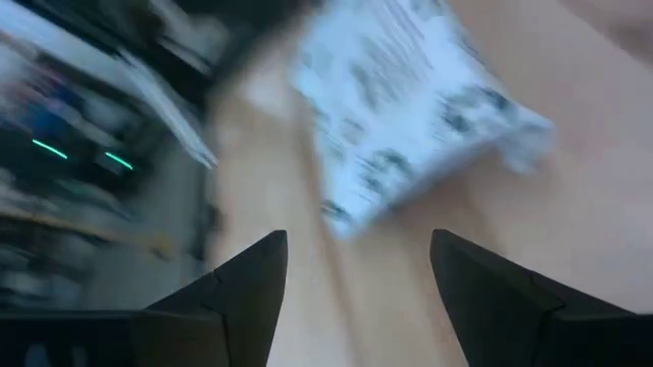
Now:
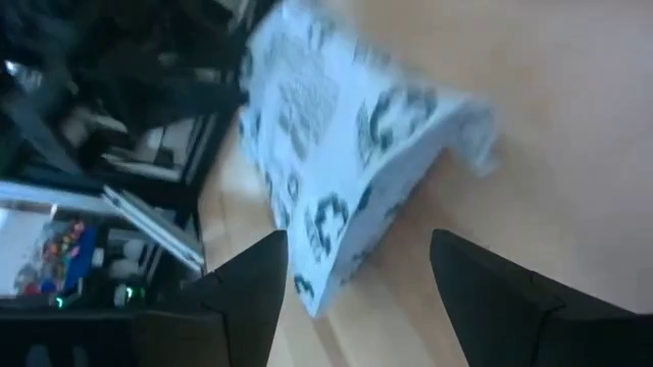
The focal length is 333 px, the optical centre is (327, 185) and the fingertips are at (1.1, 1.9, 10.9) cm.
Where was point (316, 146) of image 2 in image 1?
[392, 106]
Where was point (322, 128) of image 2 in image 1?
[403, 95]
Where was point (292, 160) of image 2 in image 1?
[360, 108]
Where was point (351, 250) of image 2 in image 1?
[390, 199]
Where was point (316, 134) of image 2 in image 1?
[395, 96]
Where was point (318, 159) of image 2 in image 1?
[391, 118]
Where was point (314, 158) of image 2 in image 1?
[387, 116]
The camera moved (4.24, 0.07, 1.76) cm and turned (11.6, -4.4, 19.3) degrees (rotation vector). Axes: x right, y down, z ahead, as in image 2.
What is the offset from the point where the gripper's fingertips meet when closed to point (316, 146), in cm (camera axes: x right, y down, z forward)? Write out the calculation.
Same point in image 1: (392, 106)
Lens distortion: small
Corrected for the turn = (392, 106) rotated by (-11.6, 4.4, -19.3) degrees = (398, 152)
Parallax in x = 398 - 316 = 82 px
Pixels from centre = 398 - 327 = 71 px
Depth = (focal length × move right - pixels from centre × move ahead) / parallax = (333 × 4.24 - 71 × 1.76) / 82 = (1411.92 - 124.96) / 82 = 1286.96 / 82 = 15.7 cm
Right of the camera = (x - centre x) × depth / focal length = (316 - 327) × 15.7 / 333 = -0.5 cm
Down from the camera = (y - centre y) × depth / focal length = (146 - 185) × 15.7 / 333 = -1.8 cm
Offset = (right, down, depth) - fingertips = (-0.5, -1.8, 15.7) - (1.1, 1.9, 10.9) = (-1.6, -3.7, 4.8) cm
Would the fingertips close on that exact spot? no
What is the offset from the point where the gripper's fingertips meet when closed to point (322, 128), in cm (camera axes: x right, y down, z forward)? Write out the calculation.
Same point in image 1: (403, 95)
Lens distortion: small
Corrected for the turn = (403, 95) rotated by (-11.6, 4.4, -19.3) degrees = (404, 139)
Parallax in x = 404 - 322 = 82 px
Pixels from centre = 404 - 327 = 77 px
Depth = (focal length × move right - pixels from centre × move ahead) / parallax = (333 × 4.24 - 77 × 1.76) / 82 = (1411.92 - 135.52) / 82 = 1276.4 / 82 = 15.6 cm
Right of the camera = (x - centre x) × depth / focal length = (322 - 327) × 15.6 / 333 = -0.2 cm
Down from the camera = (y - centre y) × depth / focal length = (128 - 185) × 15.6 / 333 = -2.7 cm
Offset = (right, down, depth) - fingertips = (-0.2, -2.7, 15.6) - (1.1, 1.9, 10.9) = (-1.3, -4.6, 4.7) cm
Would the fingertips close on that exact spot? no
